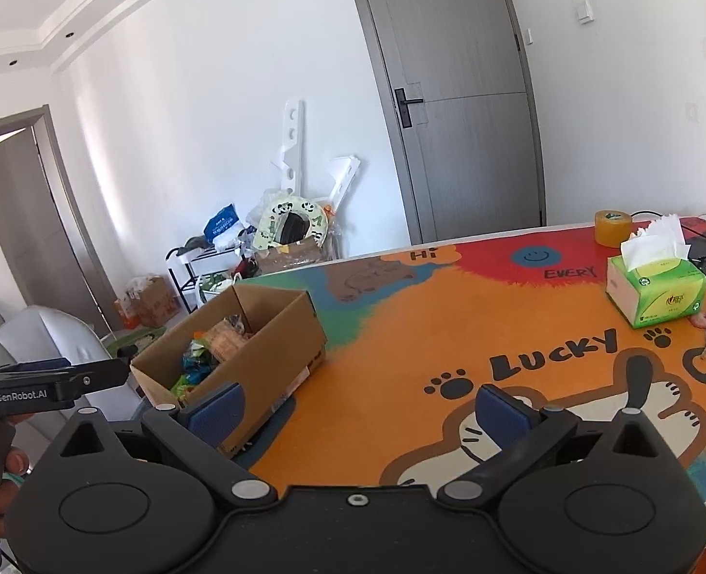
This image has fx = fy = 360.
Question: How much distance separates the camera from point [344, 271]? Answer in cm. Tell me briefly.
Answer: 70.8 centimeters, roughly.

Question: So which is further, point [228, 219] or point [328, 28]? Tell me briefly.
Answer: Point [228, 219] is farther.

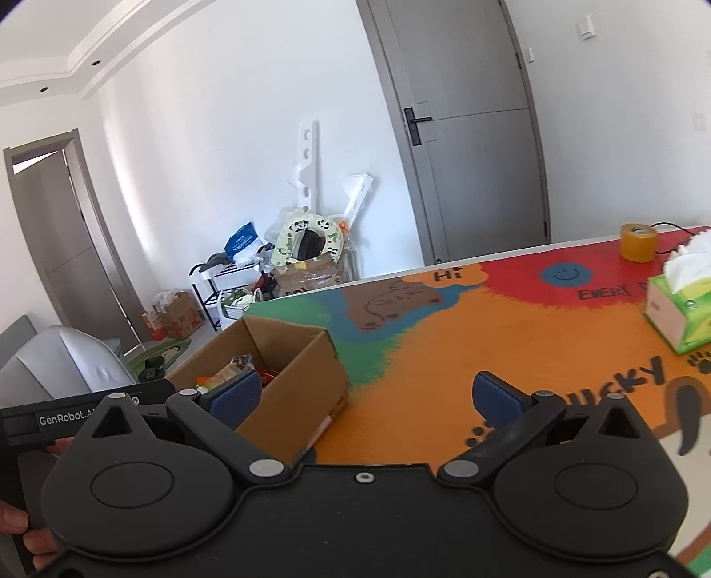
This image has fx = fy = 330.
Question: How much distance separates the camera from point [149, 389]? Answer in cm. Tell me briefly.
Answer: 16.9 centimeters, roughly.

Question: So which is further, point [609, 468] or point [324, 38]? Tell me briefly.
Answer: Point [324, 38] is farther.

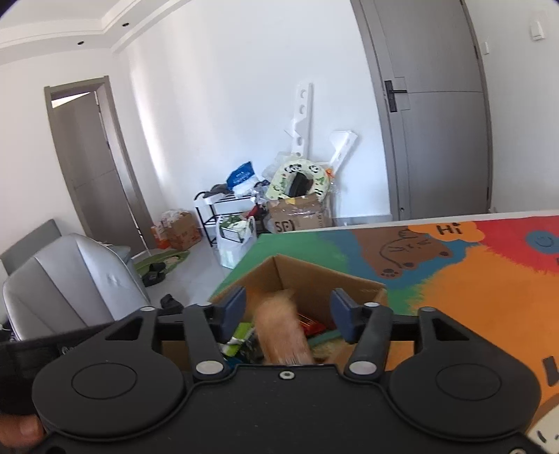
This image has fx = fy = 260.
Question: How much distance separates the camera from point [321, 337]? Answer in cm. Tell me briefly.
Answer: 26.5 centimeters, roughly.

Question: So which is further, point [72, 308] or point [110, 116]? Tell me briefly.
Answer: Point [110, 116] is farther.

